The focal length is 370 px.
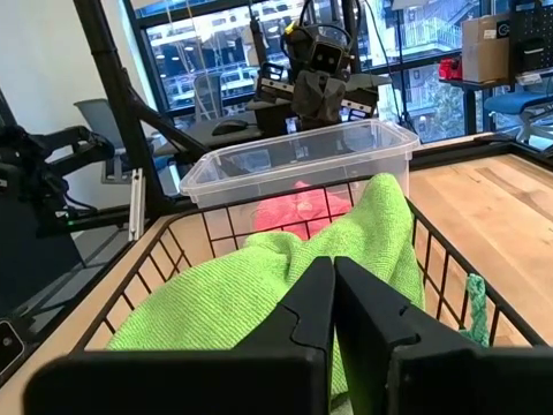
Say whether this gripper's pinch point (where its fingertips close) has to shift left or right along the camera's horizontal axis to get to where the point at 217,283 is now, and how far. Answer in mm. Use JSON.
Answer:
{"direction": "left", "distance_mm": 50}

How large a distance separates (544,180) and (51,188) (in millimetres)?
924

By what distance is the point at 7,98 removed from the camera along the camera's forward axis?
2668 mm

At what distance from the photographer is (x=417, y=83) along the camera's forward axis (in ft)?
11.277

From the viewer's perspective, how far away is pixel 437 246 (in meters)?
0.456

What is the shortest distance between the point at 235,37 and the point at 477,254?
139.97 inches

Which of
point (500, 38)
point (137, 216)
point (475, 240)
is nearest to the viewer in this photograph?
point (475, 240)

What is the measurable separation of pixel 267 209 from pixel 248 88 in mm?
3453

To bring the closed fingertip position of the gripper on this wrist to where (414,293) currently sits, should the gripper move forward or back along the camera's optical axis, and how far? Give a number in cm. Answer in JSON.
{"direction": "forward", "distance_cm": 14.2}

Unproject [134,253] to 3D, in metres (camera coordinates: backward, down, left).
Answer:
(-0.652, 0.078, 0.241)

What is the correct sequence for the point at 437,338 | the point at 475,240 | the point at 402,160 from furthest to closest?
the point at 475,240, the point at 402,160, the point at 437,338

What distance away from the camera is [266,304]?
0.201 meters

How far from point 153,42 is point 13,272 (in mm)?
2391

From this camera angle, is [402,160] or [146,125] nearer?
[402,160]

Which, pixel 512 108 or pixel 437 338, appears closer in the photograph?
pixel 437 338

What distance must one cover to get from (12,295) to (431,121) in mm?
3566

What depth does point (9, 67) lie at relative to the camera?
270.2 cm

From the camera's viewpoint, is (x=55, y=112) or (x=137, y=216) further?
(x=55, y=112)

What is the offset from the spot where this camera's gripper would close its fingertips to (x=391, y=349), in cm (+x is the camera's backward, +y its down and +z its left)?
(5.1, 0.4, 0.0)

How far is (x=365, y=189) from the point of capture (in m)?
0.301

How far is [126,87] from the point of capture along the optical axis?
729 millimetres

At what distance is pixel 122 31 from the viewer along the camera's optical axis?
3.491 meters

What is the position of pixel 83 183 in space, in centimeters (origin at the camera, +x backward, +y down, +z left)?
(-341.3, -20.9, 170.0)

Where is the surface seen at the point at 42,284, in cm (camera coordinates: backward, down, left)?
(-251.3, 49.8, 151.6)

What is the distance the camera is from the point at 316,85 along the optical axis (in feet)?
1.734

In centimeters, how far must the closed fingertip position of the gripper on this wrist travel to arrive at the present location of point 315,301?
3.4

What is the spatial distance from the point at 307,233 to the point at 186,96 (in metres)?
3.663
